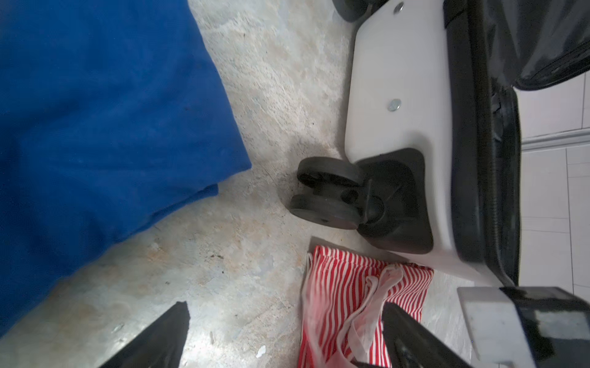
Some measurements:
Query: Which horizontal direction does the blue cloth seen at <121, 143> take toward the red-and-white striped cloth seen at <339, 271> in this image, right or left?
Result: right
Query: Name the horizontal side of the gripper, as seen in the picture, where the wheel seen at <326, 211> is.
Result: right
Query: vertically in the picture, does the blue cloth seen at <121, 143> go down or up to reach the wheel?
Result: down
